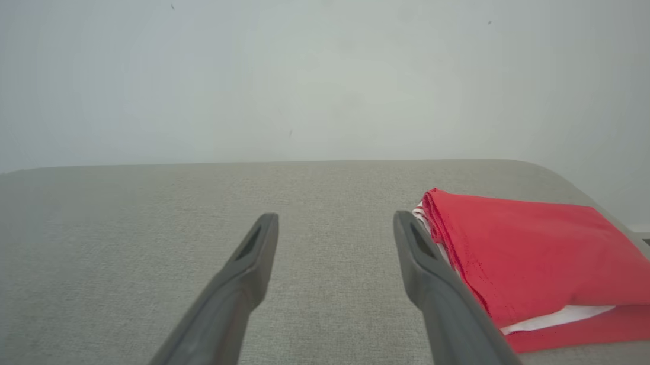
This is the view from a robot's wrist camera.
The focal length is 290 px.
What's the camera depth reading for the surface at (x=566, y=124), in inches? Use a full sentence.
The scene depth at the surface at (x=566, y=124) is 22.1 in.
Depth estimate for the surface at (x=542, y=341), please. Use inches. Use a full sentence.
From where the picture was taken, the surface at (x=542, y=341) is about 7.3 in away.
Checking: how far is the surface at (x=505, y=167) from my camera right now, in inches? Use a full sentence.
Along the camera's viewing axis, the surface at (x=505, y=167) is 17.8 in out.
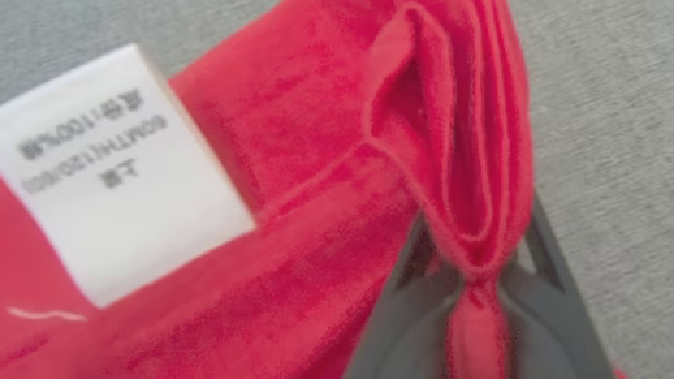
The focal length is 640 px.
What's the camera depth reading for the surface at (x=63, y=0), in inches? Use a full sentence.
The scene depth at the surface at (x=63, y=0) is 8.4 in.
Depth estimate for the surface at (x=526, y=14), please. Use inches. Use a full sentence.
From where the picture was taken, the surface at (x=526, y=14) is about 6.7 in away.
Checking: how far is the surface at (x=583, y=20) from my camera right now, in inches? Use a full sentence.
Along the camera's viewing axis, the surface at (x=583, y=20) is 6.5 in out.
